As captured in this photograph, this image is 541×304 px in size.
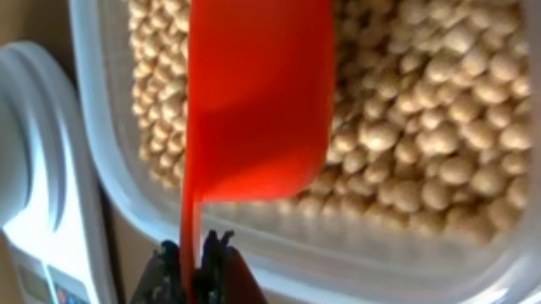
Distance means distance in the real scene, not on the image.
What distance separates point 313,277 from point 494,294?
1.69 inches

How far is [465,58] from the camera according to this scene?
123mm

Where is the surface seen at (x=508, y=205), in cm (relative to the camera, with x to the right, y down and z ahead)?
(4.6, 1.0, 12.2)

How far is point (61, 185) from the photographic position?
0.341 meters

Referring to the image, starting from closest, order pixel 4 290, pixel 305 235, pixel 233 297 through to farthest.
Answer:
1. pixel 233 297
2. pixel 305 235
3. pixel 4 290

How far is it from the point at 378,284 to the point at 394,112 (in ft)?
0.132

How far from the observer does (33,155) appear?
0.335 meters

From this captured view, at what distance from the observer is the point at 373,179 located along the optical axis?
146 mm

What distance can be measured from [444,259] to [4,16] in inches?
16.30

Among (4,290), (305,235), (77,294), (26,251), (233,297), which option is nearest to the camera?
(233,297)

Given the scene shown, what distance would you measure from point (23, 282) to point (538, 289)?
0.446m

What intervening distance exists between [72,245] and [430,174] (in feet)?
0.913

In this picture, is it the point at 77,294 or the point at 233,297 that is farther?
the point at 77,294

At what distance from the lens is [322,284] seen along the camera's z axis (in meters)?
0.138

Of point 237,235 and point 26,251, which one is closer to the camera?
point 237,235

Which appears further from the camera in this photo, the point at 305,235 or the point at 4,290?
the point at 4,290

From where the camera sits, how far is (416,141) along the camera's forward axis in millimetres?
139

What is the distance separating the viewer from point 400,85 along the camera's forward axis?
0.137 metres

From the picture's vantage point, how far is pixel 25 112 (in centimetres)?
33.2

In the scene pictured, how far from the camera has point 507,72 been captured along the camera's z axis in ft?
0.385

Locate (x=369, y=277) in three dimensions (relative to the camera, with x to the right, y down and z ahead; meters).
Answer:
(0.021, 0.027, 0.131)

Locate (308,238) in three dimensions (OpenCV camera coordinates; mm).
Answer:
(9, 22, 154)

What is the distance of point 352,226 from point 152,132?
80 mm
